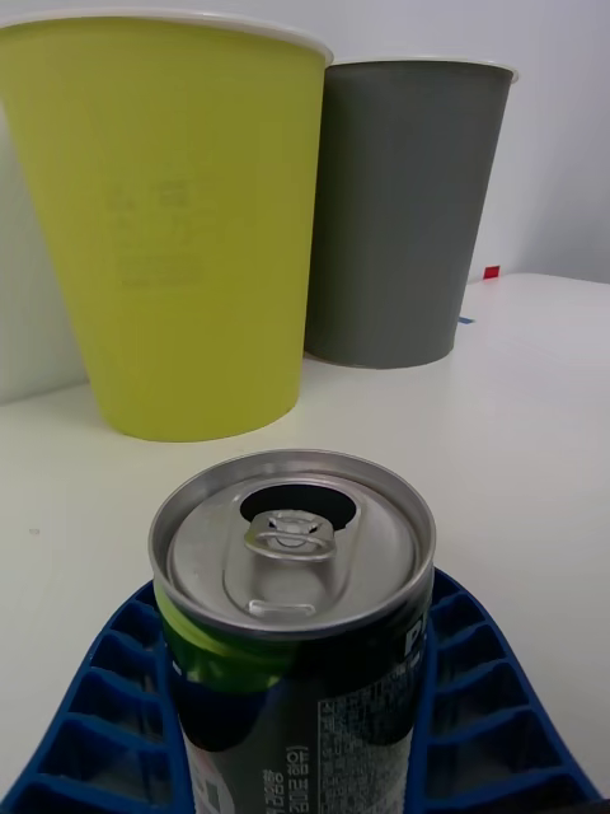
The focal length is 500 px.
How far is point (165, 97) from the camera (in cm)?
24.3
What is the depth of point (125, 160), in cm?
25.6
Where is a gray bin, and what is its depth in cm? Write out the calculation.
Location: (403, 176)
Edges: (395, 366), (421, 61)
Size in pixels = √((421 - 395)² + (366 - 61)²) = 306 px
Actual size ≈ 23.1 cm
Distance from the camera = focal length · actual size / size in pixels = 500 · 23.1 / 306 = 37.7 cm
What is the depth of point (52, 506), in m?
0.282
